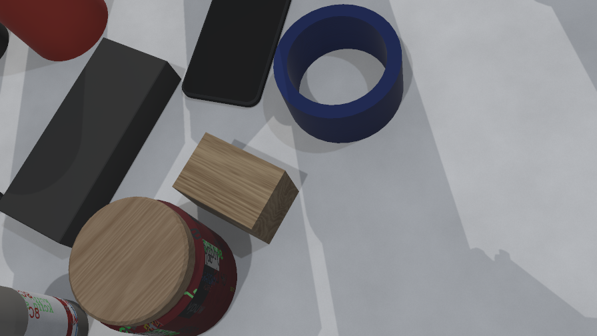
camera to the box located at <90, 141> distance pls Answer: 45.9cm
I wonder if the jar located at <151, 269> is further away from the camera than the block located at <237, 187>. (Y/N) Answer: N
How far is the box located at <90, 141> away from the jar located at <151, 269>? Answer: 16.4cm
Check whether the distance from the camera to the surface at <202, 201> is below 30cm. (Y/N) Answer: N
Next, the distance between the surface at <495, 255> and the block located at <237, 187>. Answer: 18.9cm
